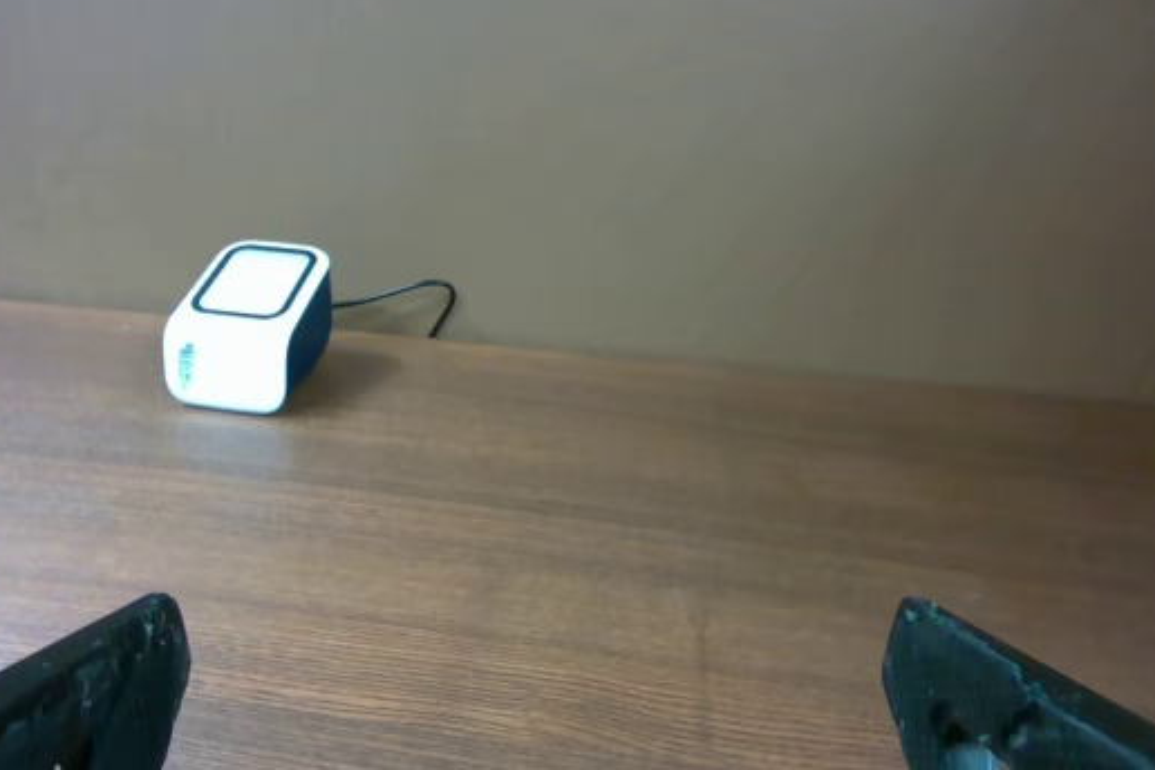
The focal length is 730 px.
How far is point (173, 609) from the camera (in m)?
0.094
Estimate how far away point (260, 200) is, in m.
0.621
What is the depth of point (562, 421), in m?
0.535
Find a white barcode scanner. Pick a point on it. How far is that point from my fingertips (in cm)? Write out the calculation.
Where the fingertips would meet: at (535, 631), depth ≈ 9.5 cm
White barcode scanner: at (247, 325), depth ≈ 49.5 cm
Forward = object depth - fingertip depth = 49.5 - 9.5 = 40.0 cm
Right of the fingertips ≈ -19.8 cm
Down from the fingertips ≈ -6.1 cm
Distance = sqrt(forward^2 + right^2 + down^2) = sqrt(40.0^2 + (-19.8)^2 + (-6.1)^2) = 45.0 cm
